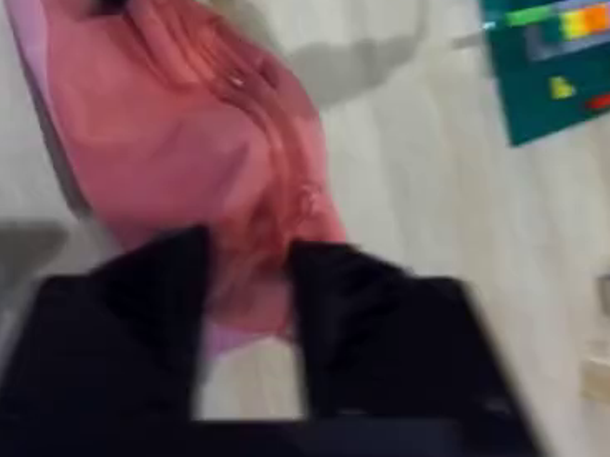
What distance is there between the point at [527, 261] and the point at [565, 451]?
a. 6 inches b. 18 inches c. 10 inches
a
Tell me how far into the scene the point at [494, 235] sits, measured from the camera.
a. 9 inches b. 17 inches
b
Quick one: depth of the point at [534, 160]?
a. 18 inches b. 28 inches
a
What's farther from the viewpoint: the point at [353, 108] or the point at [537, 73]?
a. the point at [537, 73] b. the point at [353, 108]
a
How far is the point at [527, 261] from me, looking through this camera?
a. 4 inches b. 18 inches c. 9 inches d. 37 inches
b
Camera-to-point at [343, 15] range?
a. 22 inches b. 15 inches
b
What is the distance between the camera and the point at [565, 451]?
a. 9 inches b. 4 inches c. 19 inches d. 2 inches
c
